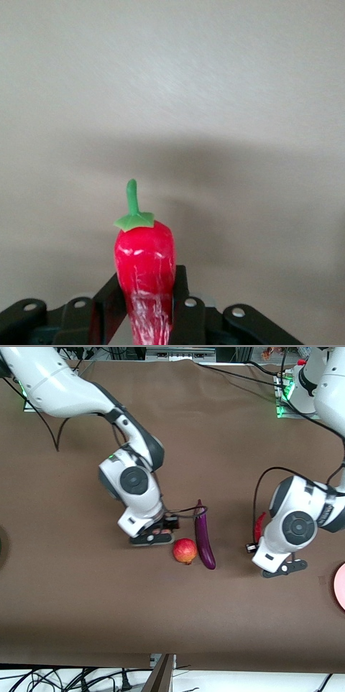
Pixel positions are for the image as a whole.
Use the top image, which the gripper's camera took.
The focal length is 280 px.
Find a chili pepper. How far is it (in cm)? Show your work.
Location: (143, 269)
Opposite edges: (114, 262), (175, 262)
Span in pixels = 175 − 114 = 61 px
Physical span ≈ 2.9 cm
Depth = focal length × physical span ÷ span in pixels = 280 × 2.9 ÷ 61 = 13.3 cm
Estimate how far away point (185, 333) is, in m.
0.09
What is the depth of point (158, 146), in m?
0.22
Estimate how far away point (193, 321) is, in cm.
10.2
